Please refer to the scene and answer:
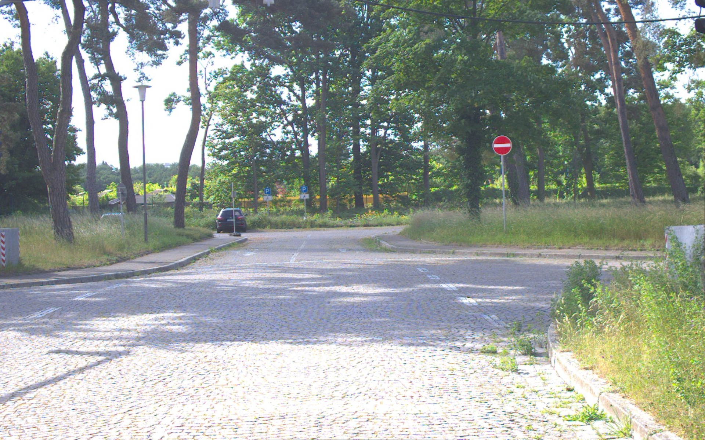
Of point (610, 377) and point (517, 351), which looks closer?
point (610, 377)

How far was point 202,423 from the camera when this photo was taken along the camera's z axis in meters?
8.60

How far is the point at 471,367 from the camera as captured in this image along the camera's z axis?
11.5 m

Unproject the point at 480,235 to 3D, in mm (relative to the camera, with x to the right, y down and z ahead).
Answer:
(4172, 629, 40263)

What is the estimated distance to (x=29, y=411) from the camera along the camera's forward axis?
378 inches

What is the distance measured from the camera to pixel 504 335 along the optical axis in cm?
1391

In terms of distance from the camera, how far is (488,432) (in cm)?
831

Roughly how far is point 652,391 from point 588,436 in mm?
580

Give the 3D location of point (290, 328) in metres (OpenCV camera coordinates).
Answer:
(-0.72, 1.35, 15.07)

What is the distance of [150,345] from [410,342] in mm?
2856

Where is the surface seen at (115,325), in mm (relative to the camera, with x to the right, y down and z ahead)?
(-3022, 1407, 16193)

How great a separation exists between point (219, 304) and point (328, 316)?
292 cm

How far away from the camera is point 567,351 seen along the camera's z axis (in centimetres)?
1126

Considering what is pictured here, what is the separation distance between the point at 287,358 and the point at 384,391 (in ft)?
7.39

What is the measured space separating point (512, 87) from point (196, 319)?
25000mm

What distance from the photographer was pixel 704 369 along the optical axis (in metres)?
7.82

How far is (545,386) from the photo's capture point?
10.4m

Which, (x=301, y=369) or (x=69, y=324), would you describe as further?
(x=69, y=324)

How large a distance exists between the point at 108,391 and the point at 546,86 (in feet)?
102

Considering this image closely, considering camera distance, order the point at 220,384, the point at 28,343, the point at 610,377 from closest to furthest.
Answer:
1. the point at 610,377
2. the point at 220,384
3. the point at 28,343

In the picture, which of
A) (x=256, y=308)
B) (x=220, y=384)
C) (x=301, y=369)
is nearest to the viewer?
(x=220, y=384)

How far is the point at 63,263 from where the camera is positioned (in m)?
30.7
